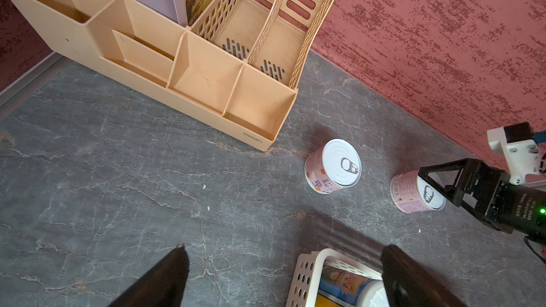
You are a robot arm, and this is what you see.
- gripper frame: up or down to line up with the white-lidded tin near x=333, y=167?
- down
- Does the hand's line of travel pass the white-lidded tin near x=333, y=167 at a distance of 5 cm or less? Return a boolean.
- false
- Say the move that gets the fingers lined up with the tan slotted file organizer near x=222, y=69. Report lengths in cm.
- left: 9 cm / up: 4 cm
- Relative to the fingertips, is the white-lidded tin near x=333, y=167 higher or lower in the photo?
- higher
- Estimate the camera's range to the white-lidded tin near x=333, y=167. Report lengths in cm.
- approximately 31 cm
